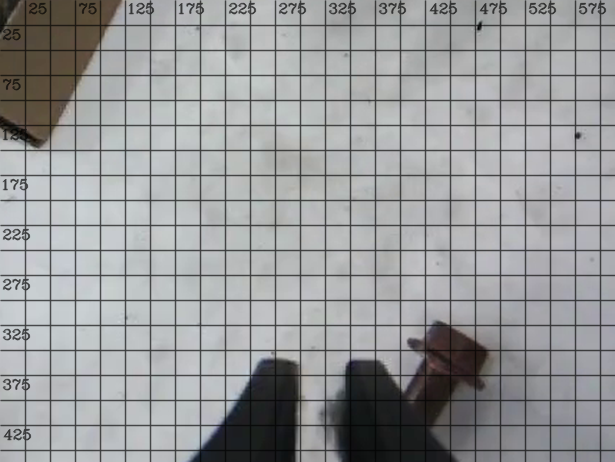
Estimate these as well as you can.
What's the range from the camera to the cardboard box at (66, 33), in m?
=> 0.277m
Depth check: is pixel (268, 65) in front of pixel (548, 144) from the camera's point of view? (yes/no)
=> no
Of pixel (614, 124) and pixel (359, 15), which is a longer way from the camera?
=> pixel (359, 15)
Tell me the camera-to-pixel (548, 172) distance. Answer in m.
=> 0.177m
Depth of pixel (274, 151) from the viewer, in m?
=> 0.216m
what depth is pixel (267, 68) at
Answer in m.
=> 0.229m
